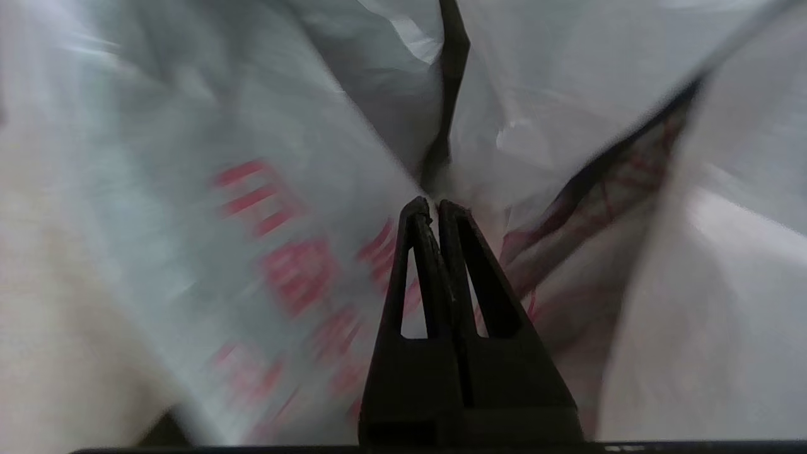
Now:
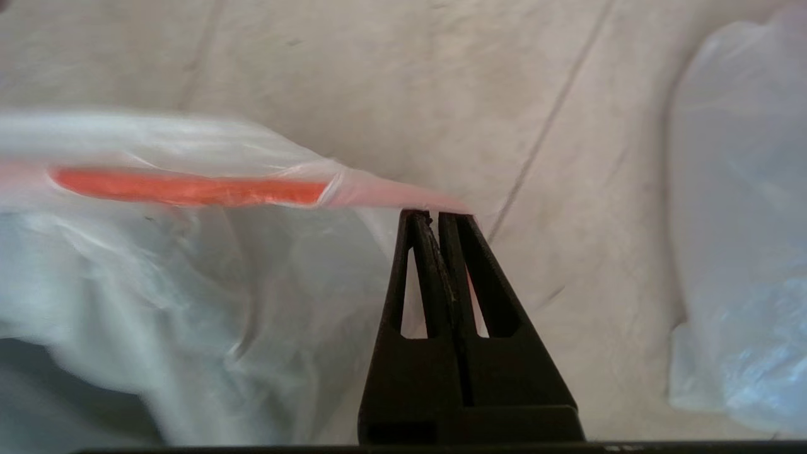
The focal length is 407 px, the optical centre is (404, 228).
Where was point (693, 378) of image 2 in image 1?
out of view
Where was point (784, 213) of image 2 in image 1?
out of view
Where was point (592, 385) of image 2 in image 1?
out of view
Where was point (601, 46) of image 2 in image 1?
out of view
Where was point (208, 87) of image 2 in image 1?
out of view
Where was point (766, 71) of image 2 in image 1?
out of view
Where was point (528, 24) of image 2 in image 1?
out of view
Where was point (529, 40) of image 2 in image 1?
out of view
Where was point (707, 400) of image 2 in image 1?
out of view
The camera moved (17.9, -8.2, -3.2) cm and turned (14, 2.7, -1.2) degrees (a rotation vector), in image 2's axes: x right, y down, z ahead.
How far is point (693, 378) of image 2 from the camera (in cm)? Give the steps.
Same point in image 1: out of view, so can't triangulate
Depth: about 34.1 cm
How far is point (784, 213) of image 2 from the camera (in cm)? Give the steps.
Same point in image 1: out of view, so can't triangulate
Depth: about 25.0 cm
